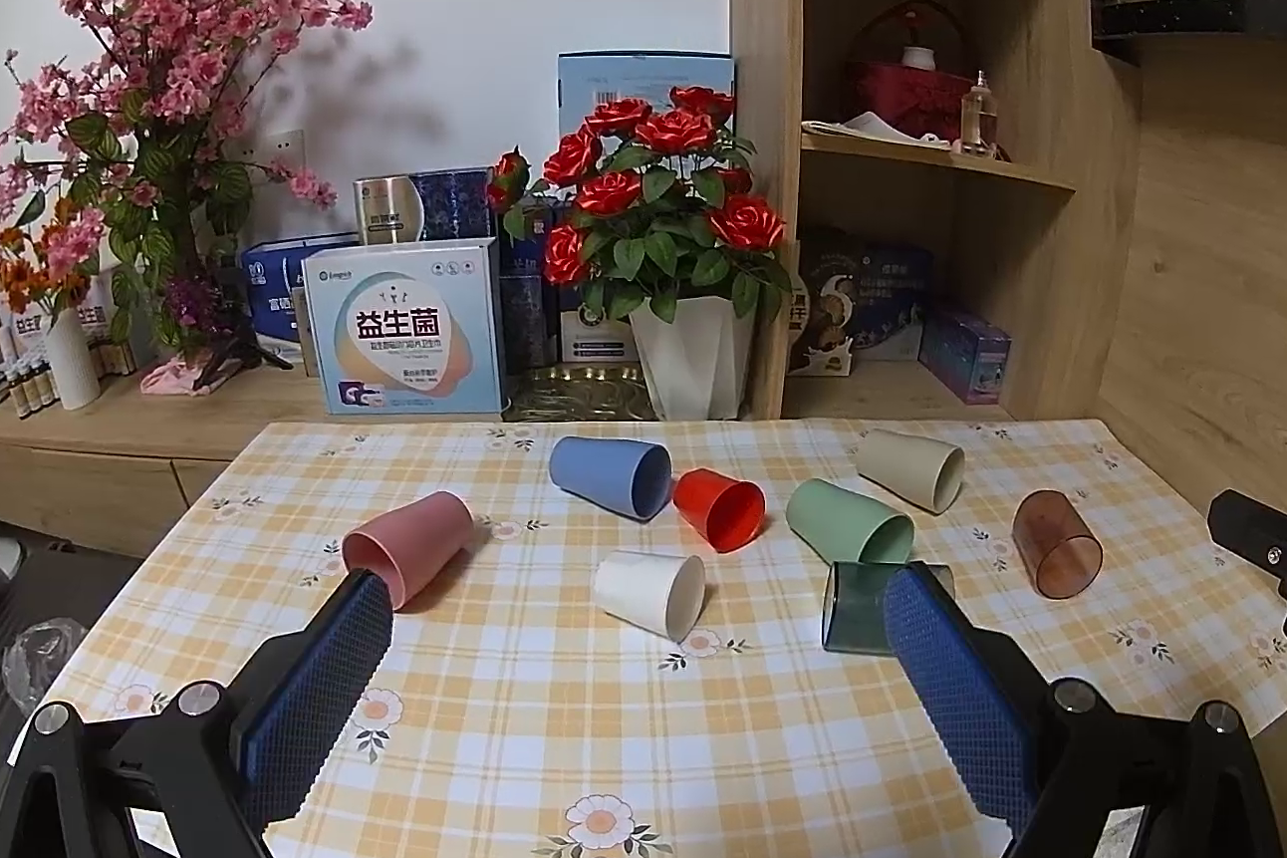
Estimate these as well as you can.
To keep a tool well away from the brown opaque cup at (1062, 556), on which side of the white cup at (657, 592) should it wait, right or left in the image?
left
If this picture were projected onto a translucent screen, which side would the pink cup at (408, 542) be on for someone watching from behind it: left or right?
right
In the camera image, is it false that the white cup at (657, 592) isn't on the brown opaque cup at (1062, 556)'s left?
yes
